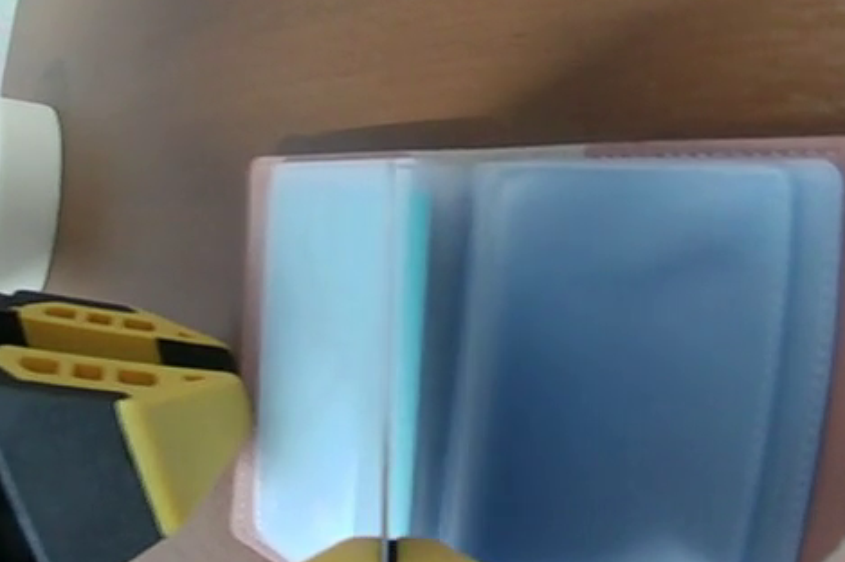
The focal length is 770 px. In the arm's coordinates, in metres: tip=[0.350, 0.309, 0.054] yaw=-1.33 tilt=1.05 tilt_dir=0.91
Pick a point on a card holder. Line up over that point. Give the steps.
Card holder: pixel (653, 460)
Where the gripper would land: (551, 520)
Error right in the image ~ 0.018 m
Error up in the image ~ 0.011 m
Image right, in the arm's axes = (cos(yaw), sin(yaw)) = (cos(-1.33), sin(-1.33)) = (0.238, -0.971)
Image up, in the arm's axes = (-sin(yaw), cos(yaw)) = (0.971, 0.238)
Move = error right * image right + error up * image up = 0.018 * (0.238, -0.971) + 0.011 * (0.971, 0.238) = (0.015, -0.015) m
New position = tip + move = (0.350, 0.309) + (0.015, -0.015) = (0.365, 0.294) m
Distance to move = sqrt(0.015**2 + (-0.015)**2) = 0.021 m
Lined up already (within 0.02 m)? 0.021 >= 0.02, so no
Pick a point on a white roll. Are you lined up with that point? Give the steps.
White roll: pixel (11, 195)
Where the gripper would land: (551, 520)
Error right in the image ~ -0.306 m
Error up in the image ~ 0.104 m
Image right, in the arm's axes = (cos(yaw), sin(yaw)) = (cos(-1.33), sin(-1.33)) = (0.238, -0.971)
Image up, in the arm's axes = (-sin(yaw), cos(yaw)) = (0.971, 0.238)
Move = error right * image right + error up * image up = -0.306 * (0.238, -0.971) + 0.104 * (0.971, 0.238) = (0.028, 0.322) m
New position = tip + move = (0.350, 0.309) + (0.028, 0.322) = (0.378, 0.631) m
Distance to move = sqrt(0.028**2 + 0.322**2) = 0.323 m
Lined up (within 0.02 m)? 0.323 >= 0.02, so no
